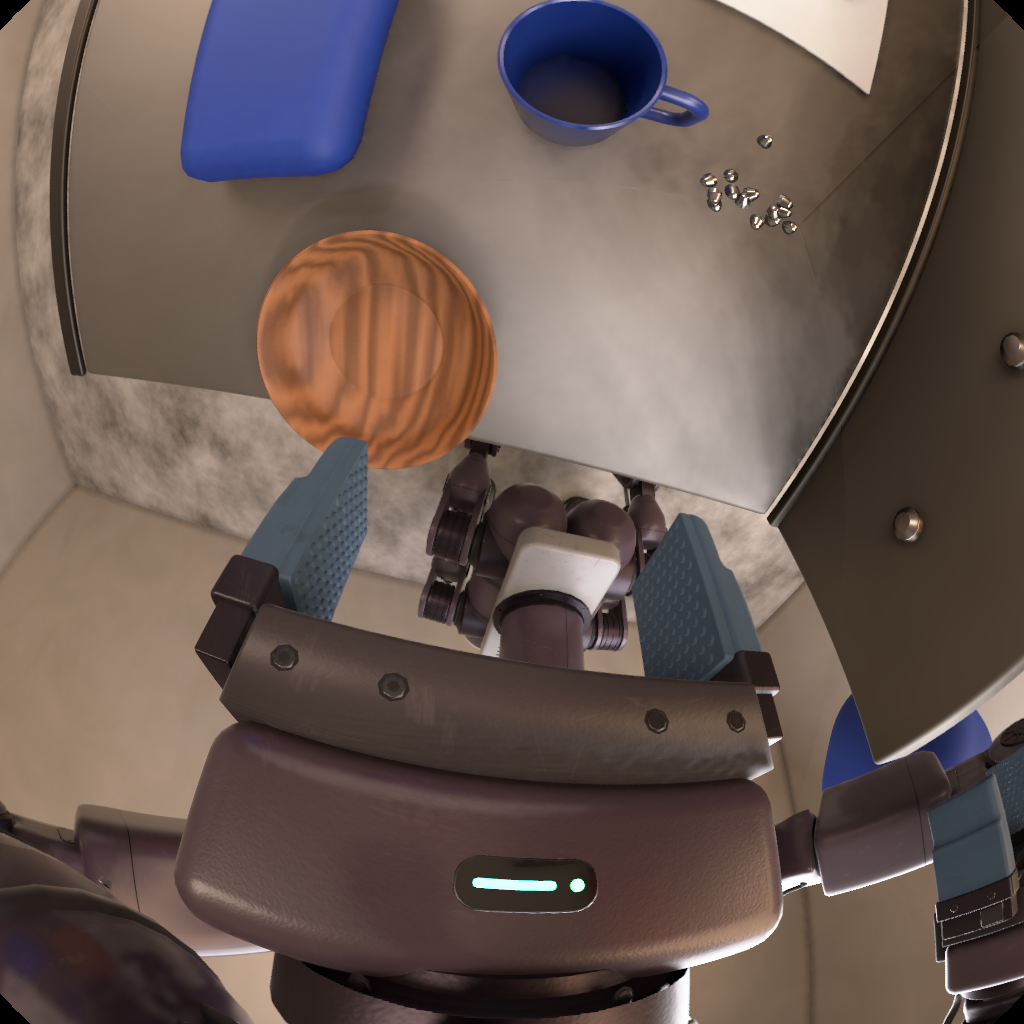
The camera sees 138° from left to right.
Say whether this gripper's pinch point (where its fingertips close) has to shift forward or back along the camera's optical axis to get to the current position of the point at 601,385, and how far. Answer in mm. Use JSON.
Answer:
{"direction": "forward", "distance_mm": 217}

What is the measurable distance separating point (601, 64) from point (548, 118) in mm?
120

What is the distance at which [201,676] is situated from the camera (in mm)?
1133

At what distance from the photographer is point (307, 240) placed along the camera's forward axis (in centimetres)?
26.9

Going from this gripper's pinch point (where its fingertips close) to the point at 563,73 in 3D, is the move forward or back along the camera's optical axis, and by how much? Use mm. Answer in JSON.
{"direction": "forward", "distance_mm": 47}

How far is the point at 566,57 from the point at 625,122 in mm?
118

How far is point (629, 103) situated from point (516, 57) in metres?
0.082

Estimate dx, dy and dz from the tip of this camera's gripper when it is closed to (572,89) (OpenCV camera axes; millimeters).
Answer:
(41, -296, 55)

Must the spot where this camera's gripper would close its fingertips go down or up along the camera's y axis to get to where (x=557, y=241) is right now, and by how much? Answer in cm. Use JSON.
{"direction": "up", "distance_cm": 20.6}

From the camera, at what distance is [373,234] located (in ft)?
0.751

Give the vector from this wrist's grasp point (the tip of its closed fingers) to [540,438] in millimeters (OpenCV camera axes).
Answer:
(25, -71, 256)

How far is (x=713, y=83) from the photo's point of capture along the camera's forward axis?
0.169 meters

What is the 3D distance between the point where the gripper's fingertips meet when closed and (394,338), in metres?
0.261

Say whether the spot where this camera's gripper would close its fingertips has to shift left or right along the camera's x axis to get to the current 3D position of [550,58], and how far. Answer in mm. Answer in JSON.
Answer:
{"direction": "right", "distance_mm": 25}

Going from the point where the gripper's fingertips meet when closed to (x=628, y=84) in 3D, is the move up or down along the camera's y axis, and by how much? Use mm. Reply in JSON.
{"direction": "up", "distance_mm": 285}

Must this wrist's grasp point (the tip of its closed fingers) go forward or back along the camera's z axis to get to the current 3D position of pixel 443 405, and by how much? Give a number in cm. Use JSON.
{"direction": "forward", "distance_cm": 22.0}

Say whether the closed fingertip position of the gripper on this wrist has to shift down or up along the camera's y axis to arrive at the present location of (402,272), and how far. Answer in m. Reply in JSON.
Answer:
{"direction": "up", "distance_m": 0.185}

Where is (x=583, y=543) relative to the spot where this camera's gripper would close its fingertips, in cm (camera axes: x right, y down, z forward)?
(12.1, 5.1, 58.7)

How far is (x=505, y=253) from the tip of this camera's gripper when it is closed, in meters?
0.249

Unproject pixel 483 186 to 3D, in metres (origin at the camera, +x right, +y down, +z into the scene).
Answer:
(-0.021, -0.238, 0.246)
